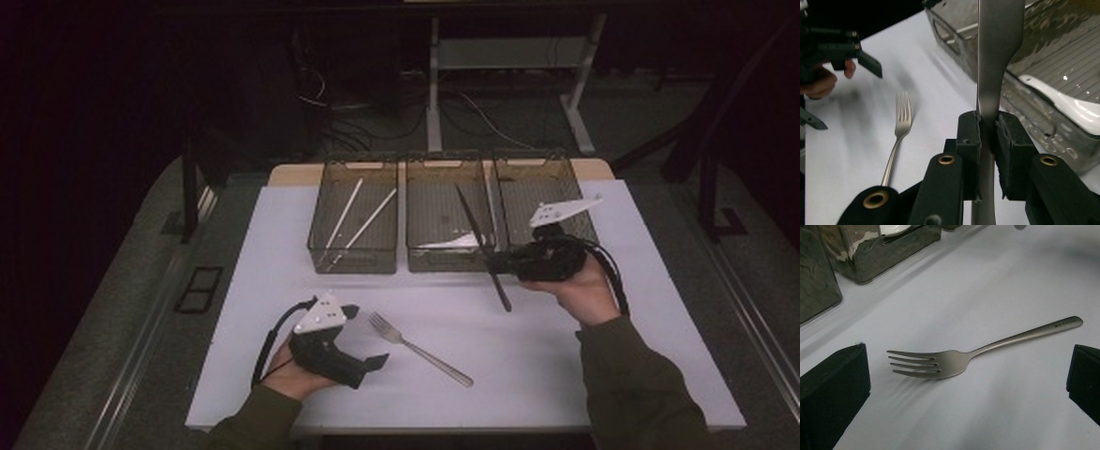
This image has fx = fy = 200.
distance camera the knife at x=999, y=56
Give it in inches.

It's 3.5in away.

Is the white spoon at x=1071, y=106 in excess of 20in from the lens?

No

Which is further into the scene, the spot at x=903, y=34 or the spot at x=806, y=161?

Looks like the spot at x=903, y=34.

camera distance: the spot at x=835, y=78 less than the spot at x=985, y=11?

No

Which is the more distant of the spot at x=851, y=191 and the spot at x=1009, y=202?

The spot at x=851, y=191 is deeper.

